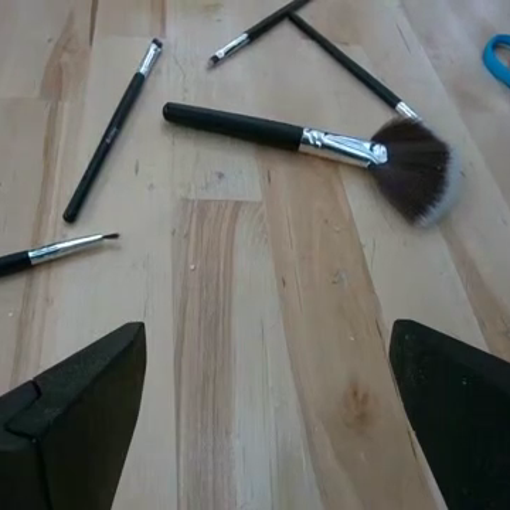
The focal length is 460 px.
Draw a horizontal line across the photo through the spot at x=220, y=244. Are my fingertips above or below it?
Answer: below
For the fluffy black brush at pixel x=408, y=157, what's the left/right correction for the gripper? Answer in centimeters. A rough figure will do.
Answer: right 8
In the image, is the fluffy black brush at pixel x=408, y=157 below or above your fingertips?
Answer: above
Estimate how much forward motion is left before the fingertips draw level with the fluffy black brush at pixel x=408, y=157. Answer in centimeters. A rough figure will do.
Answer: 13
